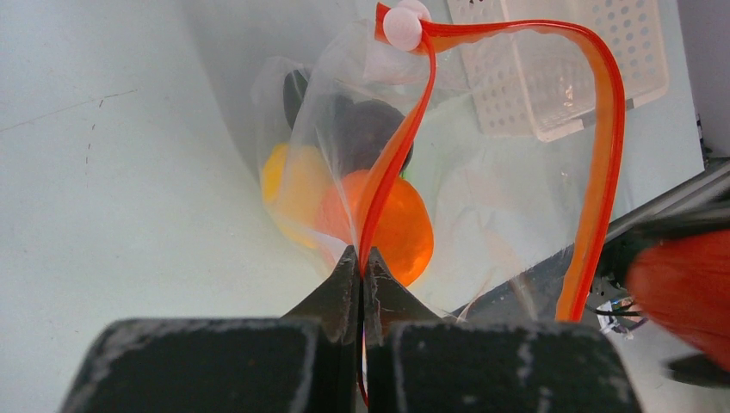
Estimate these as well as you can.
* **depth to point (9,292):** 27.3 cm
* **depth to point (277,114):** 33.8 cm
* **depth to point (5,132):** 26.7 cm
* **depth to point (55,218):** 28.0 cm
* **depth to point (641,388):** 54.7 cm
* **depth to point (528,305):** 46.1 cm
